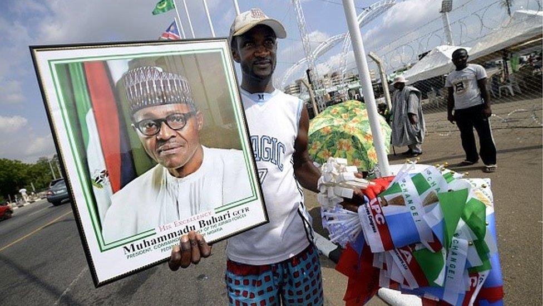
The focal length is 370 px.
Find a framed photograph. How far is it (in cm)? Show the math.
Pixel: (149, 147)
Edge pixels: (105, 45), (186, 232)
Apparent size = sqrt((186 - 105)^2 + (232 - 45)^2) = 204 px
True size: about 73.3 cm
Distance = focal length * true size / apparent size = 370 * 73.3 / 204 = 132.9 cm
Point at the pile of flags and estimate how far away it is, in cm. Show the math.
Pixel: (421, 238)
Edge pixels: (322, 224), (496, 246)
Apparent size = sqrt((496 - 322)^2 + (246 - 224)^2) = 175 px
True size: about 68.5 cm
Distance = focal length * true size / apparent size = 370 * 68.5 / 175 = 144.8 cm
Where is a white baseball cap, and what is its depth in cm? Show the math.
Pixel: (255, 20)
Edge pixels: (232, 23), (282, 24)
Apparent size = sqrt((282 - 232)^2 + (24 - 23)^2) = 50 px
True size: about 22.9 cm
Distance = focal length * true size / apparent size = 370 * 22.9 / 50 = 169.5 cm
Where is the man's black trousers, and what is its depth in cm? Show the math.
Pixel: (483, 132)
Edge pixels: (466, 108), (487, 164)
Apparent size = sqrt((487 - 466)^2 + (164 - 108)^2) = 60 px
True size: about 78.0 cm
Distance = focal length * true size / apparent size = 370 * 78.0 / 60 = 481.0 cm
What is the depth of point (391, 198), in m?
1.482
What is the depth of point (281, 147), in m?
1.778
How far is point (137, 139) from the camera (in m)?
1.341
